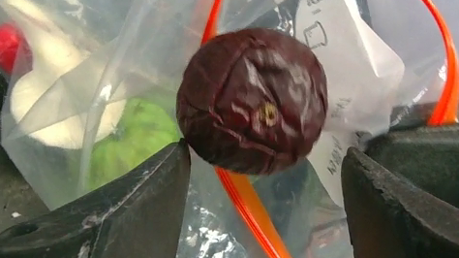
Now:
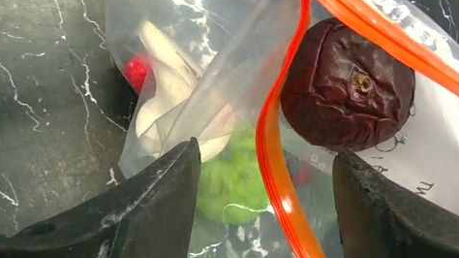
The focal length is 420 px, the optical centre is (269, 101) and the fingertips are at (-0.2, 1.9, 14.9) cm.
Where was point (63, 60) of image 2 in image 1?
out of view
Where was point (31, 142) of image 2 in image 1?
out of view
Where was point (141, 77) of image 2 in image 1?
[12, 49]
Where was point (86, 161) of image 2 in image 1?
out of view
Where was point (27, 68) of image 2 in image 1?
out of view
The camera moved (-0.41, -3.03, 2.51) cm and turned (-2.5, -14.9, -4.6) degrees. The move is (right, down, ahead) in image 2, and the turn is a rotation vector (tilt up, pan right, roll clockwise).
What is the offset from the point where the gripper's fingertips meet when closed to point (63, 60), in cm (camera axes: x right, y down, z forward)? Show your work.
In image 1: out of view, so can't triangulate
Estimated depth ≈ 28.0 cm
Right of the camera ≈ -13.9 cm
Down from the camera ≈ -2.8 cm
Offset = (right, down, depth) − fingertips = (-13.9, -2.8, 28.0) − (-0.2, 1.9, 14.9) = (-13.7, -4.7, 13.1) cm
Is that point where the fingertips would close? no
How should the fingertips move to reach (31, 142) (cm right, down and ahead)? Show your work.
In image 1: out of view, so can't triangulate
Estimated depth ≈ 27.4 cm
Right of the camera ≈ -15.7 cm
Down from the camera ≈ 2.6 cm
Offset = (right, down, depth) − fingertips = (-15.7, 2.6, 27.4) − (-0.2, 1.9, 14.9) = (-15.5, 0.7, 12.5) cm
Is that point where the fingertips would close? no
